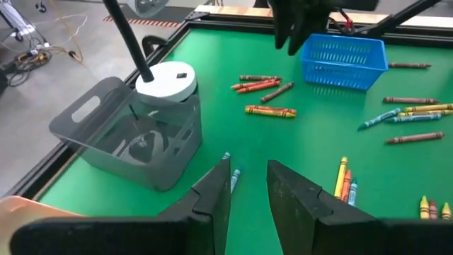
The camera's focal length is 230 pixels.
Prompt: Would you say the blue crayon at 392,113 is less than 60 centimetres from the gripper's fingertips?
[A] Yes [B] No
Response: [A]

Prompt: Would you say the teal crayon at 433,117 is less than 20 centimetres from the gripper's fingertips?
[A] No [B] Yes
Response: [A]

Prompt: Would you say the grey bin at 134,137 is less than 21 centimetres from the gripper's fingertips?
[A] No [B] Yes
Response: [A]

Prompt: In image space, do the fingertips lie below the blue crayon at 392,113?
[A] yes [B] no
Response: [A]

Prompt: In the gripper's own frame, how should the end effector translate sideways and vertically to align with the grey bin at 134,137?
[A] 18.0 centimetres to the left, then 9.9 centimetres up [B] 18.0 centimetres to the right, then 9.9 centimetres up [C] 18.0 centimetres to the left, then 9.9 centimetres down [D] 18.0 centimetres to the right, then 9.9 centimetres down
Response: [C]

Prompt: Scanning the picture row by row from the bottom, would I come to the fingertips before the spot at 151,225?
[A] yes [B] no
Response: [B]

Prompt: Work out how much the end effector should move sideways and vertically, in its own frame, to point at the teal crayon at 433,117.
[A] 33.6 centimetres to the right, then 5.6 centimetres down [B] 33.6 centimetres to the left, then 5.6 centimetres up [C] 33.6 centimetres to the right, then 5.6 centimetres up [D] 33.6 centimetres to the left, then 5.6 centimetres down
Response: [A]

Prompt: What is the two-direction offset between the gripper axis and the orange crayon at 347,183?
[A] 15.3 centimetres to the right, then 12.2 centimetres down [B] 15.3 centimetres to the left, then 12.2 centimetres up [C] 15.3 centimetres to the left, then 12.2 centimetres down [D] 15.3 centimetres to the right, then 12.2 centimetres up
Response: [A]

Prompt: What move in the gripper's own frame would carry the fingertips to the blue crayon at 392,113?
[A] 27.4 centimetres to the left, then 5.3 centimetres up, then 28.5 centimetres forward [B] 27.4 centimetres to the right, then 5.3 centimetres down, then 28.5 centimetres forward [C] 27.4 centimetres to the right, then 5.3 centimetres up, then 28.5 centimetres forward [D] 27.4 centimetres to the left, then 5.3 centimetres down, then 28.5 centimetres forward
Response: [B]

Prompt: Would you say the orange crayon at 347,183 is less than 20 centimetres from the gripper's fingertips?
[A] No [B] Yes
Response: [A]

